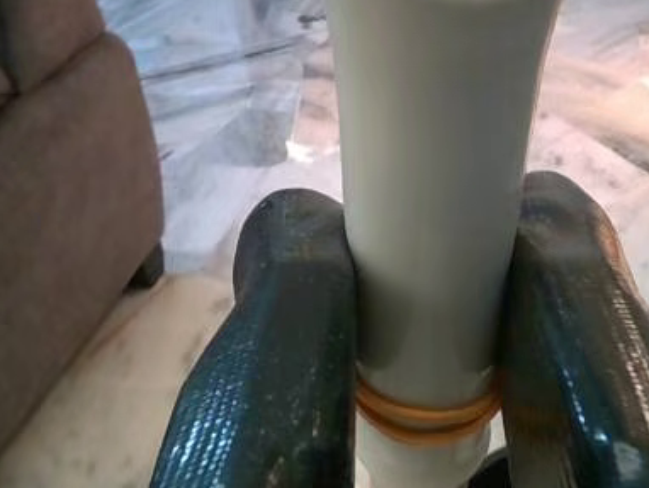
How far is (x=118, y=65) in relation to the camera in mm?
1018

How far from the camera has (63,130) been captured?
93.3 centimetres

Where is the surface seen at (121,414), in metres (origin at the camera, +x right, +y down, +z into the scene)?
(-0.307, 0.255, 1.099)

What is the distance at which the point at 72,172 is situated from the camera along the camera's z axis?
3.148ft

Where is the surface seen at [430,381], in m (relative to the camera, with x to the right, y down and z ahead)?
(0.014, 0.017, 0.090)

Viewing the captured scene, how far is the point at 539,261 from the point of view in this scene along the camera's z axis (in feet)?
0.260

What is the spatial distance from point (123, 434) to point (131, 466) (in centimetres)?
6.1

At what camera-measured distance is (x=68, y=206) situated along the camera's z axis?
0.965 meters

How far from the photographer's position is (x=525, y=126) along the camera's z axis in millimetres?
72

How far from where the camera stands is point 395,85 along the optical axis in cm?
6.4

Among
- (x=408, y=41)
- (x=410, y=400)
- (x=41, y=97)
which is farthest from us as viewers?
(x=41, y=97)

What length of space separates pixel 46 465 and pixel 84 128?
1.598ft

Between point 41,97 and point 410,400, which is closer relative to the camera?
point 410,400

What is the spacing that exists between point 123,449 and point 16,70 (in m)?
0.547

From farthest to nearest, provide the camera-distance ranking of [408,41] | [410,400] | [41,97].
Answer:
[41,97] → [410,400] → [408,41]

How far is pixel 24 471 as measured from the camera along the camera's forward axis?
41.23 inches

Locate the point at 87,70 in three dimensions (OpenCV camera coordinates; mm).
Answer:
(-328, -242, 965)

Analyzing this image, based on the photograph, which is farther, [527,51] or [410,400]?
[410,400]

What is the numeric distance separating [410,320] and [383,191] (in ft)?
0.060

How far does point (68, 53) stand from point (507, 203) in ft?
3.205

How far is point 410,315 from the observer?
83 millimetres

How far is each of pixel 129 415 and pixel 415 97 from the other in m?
1.106

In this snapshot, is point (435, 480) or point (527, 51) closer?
point (527, 51)
